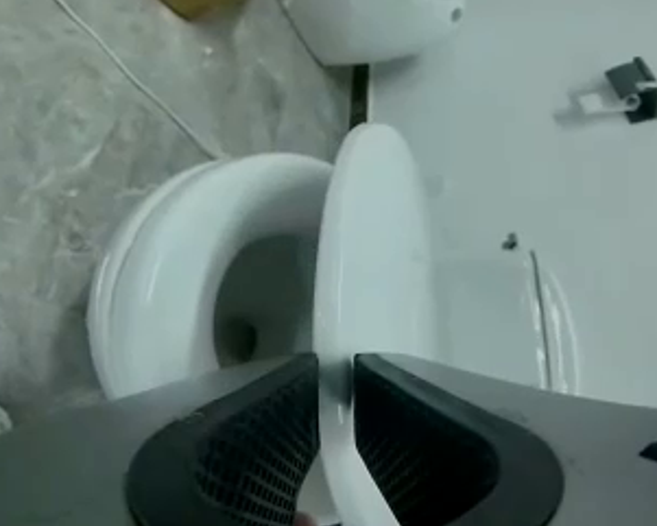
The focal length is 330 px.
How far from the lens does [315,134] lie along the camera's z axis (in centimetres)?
109.6

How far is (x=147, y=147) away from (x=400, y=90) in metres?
1.09

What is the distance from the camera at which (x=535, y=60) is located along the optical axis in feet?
3.12

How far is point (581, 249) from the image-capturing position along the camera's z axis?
73.4 cm

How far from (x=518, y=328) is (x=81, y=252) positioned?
2.354 feet

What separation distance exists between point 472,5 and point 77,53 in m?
1.64

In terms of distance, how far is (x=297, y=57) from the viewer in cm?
105.0

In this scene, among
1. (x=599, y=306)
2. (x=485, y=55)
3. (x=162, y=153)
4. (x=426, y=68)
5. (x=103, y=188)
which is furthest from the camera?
(x=426, y=68)

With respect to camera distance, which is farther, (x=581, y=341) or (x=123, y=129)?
(x=581, y=341)

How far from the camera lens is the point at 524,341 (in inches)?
19.92

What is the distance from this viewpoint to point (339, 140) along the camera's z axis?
1243 millimetres

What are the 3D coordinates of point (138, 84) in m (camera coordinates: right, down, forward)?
(-0.383, -0.340, 0.539)

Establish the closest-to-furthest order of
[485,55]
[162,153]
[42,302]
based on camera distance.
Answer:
1. [42,302]
2. [162,153]
3. [485,55]

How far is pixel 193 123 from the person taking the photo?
658 mm

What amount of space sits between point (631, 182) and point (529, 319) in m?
0.60

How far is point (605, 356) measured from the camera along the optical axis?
636mm

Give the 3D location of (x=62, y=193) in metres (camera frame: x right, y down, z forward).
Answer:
(-0.420, -0.092, 0.432)

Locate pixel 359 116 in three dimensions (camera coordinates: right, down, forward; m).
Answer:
(0.133, -0.626, 1.321)

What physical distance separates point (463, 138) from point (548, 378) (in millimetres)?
831

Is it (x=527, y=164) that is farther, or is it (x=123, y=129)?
(x=527, y=164)

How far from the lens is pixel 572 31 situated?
88.3 cm

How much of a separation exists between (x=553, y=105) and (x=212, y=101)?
1.05 m
